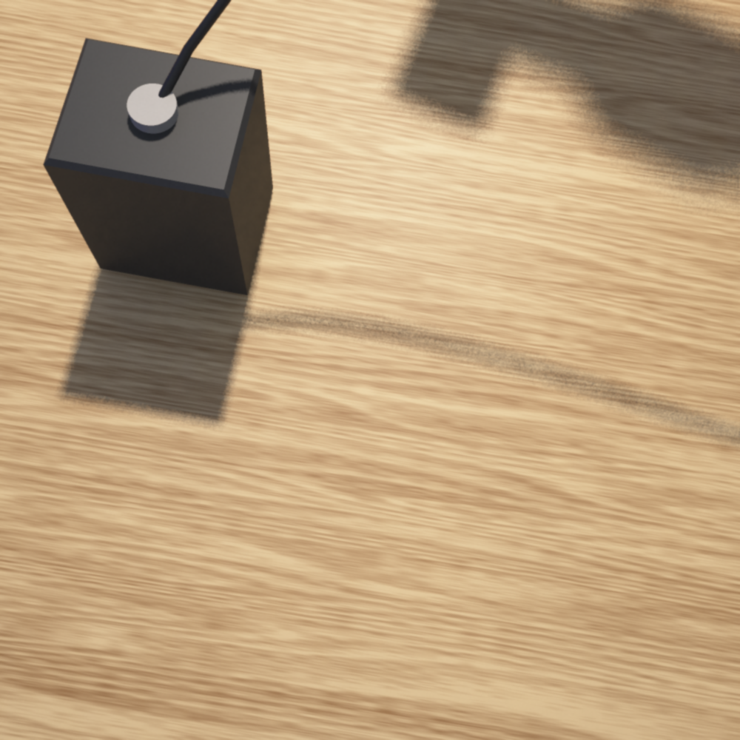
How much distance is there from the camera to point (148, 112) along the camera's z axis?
0.314 metres

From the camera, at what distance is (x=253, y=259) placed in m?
0.392

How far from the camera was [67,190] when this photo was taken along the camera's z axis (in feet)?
1.078

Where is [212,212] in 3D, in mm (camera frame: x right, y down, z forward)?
(-57, -57, 325)

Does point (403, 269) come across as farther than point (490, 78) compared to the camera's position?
No

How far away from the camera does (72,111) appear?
1.045 feet

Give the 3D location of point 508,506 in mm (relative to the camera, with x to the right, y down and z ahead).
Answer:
(58, 57, 373)

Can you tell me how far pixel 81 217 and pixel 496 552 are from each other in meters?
0.213

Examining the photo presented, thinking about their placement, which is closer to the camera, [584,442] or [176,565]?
[176,565]

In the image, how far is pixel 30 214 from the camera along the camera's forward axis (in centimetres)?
40.3

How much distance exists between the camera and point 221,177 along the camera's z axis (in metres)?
0.313

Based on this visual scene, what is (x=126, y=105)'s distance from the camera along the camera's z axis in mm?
320

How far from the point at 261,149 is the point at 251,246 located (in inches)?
1.66

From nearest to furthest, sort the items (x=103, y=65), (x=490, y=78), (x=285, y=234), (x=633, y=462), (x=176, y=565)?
(x=103, y=65) → (x=176, y=565) → (x=633, y=462) → (x=285, y=234) → (x=490, y=78)

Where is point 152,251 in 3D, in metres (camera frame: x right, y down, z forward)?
(-0.089, -0.049, 0.367)

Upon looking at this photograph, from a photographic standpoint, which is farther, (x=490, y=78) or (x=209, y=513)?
(x=490, y=78)

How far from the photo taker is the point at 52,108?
421 millimetres

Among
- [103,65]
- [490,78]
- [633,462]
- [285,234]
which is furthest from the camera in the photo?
[490,78]

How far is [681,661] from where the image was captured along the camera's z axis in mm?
357

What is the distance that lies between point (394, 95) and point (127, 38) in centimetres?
13.3

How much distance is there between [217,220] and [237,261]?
33 millimetres

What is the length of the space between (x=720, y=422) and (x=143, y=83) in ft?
0.901

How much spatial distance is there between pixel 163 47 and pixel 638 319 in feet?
0.855
